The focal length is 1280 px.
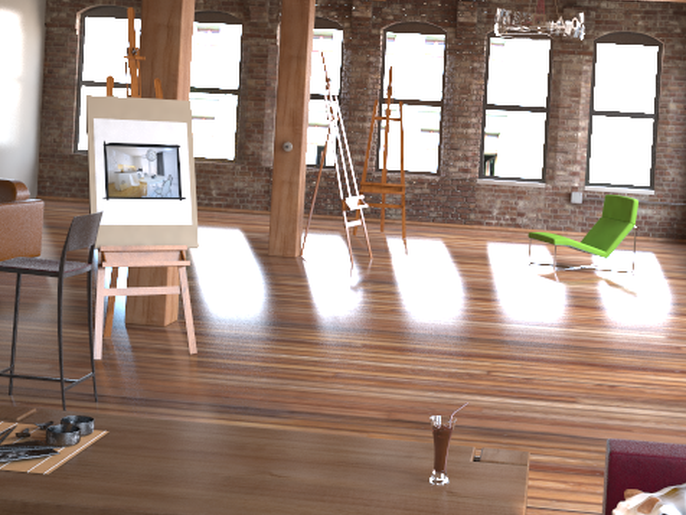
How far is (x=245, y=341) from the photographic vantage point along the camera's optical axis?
28.2ft

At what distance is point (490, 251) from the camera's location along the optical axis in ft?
48.7

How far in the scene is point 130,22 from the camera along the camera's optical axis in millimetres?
8127

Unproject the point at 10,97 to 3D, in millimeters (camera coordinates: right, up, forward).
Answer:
(-4534, 2195, 17590)

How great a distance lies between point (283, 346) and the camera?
8.45m

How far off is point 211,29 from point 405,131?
10.4 feet

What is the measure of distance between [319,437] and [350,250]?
8.94 metres

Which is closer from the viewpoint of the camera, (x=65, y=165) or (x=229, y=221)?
(x=229, y=221)

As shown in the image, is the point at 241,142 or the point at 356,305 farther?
the point at 241,142

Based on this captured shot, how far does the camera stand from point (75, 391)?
22.7 feet

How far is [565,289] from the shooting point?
1195 centimetres

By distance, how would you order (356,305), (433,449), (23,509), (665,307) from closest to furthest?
(23,509) → (433,449) → (356,305) → (665,307)

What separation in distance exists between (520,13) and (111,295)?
190 inches

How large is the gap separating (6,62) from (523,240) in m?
7.34

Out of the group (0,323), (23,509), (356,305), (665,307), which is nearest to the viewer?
(23,509)

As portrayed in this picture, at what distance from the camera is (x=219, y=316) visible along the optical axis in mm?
9487

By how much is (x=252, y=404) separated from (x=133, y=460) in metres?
3.12

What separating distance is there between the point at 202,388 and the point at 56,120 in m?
12.3

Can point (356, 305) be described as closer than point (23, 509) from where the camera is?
No

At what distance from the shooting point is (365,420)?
21.7ft

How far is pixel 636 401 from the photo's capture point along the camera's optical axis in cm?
733

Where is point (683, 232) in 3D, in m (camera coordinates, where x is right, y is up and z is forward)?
(4.66, 0.33, 17.30)

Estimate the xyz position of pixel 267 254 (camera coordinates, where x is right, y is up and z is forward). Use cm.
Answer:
(-78, 4, 1342)
